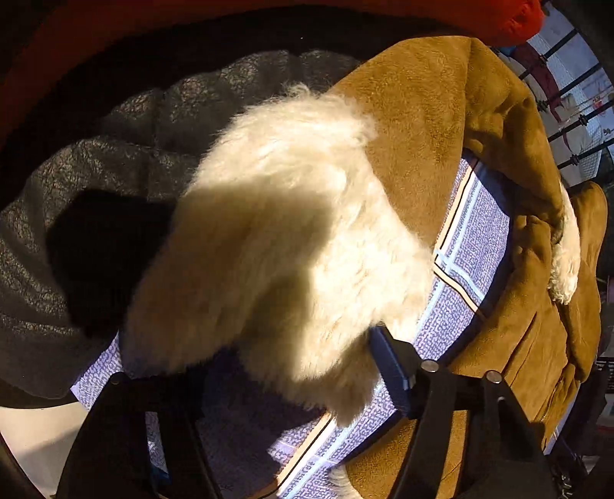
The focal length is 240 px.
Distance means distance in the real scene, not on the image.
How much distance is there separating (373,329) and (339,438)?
0.106 m

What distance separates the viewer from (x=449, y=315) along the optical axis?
0.523ft

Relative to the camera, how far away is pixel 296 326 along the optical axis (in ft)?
0.323

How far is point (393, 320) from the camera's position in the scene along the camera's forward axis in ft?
0.386

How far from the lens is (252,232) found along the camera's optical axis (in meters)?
0.088

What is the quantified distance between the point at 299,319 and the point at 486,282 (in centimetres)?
18.8

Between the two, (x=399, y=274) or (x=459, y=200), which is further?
(x=459, y=200)

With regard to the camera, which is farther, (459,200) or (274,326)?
(459,200)

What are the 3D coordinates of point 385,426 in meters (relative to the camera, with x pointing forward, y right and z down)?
(0.143, 0.063, 0.134)

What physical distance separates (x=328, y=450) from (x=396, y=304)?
0.427 feet

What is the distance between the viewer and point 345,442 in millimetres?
139

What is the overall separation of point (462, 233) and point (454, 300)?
0.062 meters

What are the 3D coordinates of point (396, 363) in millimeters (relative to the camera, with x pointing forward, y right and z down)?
(79, 35, 41)

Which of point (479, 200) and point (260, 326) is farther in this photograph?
point (479, 200)

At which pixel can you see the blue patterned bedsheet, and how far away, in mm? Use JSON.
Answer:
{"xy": [464, 246], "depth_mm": 175}

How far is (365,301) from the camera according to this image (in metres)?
0.110

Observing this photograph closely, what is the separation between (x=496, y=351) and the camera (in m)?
0.129

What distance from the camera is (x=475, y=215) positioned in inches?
7.25

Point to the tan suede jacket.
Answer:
(430, 127)
